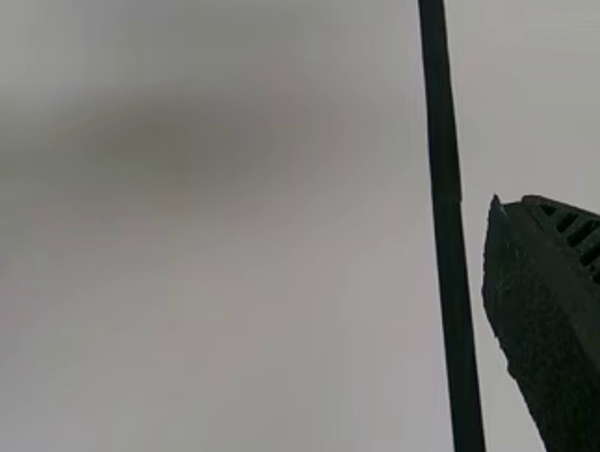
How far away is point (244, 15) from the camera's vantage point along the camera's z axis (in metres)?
0.515

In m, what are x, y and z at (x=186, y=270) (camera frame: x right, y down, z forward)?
(-0.069, 0.027, 0.446)

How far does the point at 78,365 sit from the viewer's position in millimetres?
424

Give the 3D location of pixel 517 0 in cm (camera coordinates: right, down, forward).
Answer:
(15.9, -16.5, 52.6)

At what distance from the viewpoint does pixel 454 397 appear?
42.5 centimetres

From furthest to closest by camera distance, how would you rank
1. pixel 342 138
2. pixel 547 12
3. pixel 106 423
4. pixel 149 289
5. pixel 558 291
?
1. pixel 547 12
2. pixel 342 138
3. pixel 149 289
4. pixel 106 423
5. pixel 558 291

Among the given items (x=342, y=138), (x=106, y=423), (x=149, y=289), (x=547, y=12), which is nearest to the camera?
(x=106, y=423)

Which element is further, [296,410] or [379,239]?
[379,239]

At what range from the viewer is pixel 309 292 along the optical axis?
444 millimetres

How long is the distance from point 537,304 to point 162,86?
0.428m

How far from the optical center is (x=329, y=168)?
0.473 metres

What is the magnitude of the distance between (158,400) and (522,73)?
1.058 feet

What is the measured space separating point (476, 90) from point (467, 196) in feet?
0.265

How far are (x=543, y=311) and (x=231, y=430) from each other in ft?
1.124

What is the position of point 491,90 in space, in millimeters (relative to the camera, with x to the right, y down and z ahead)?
(131, -93, 498)

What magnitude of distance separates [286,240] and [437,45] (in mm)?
181

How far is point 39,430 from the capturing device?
0.411 meters

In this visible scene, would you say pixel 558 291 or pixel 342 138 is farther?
pixel 342 138

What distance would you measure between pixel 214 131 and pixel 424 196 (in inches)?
5.65

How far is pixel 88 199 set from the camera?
0.461 m

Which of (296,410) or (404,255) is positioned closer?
(296,410)

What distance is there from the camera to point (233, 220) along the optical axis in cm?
45.9

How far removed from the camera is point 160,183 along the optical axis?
1.530 feet
